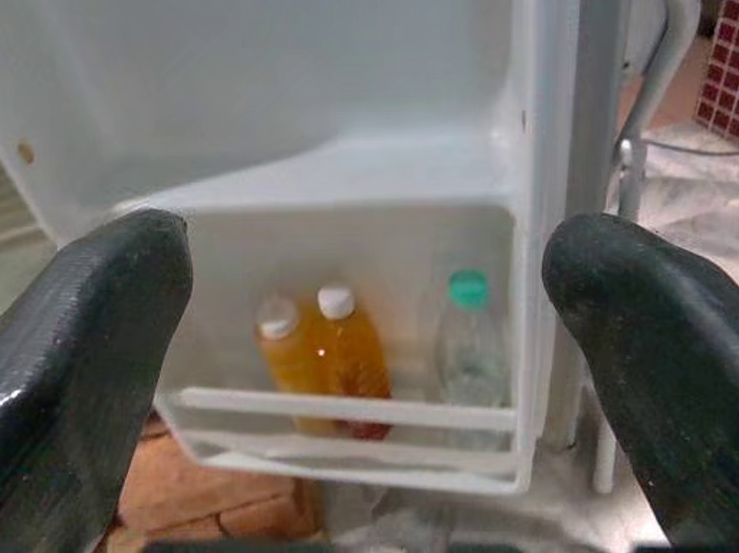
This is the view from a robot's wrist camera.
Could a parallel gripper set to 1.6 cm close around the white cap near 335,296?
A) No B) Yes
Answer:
A
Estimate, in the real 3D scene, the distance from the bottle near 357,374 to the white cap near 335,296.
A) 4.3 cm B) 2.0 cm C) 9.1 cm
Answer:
C
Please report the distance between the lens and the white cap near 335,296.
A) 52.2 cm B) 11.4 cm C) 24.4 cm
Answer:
A
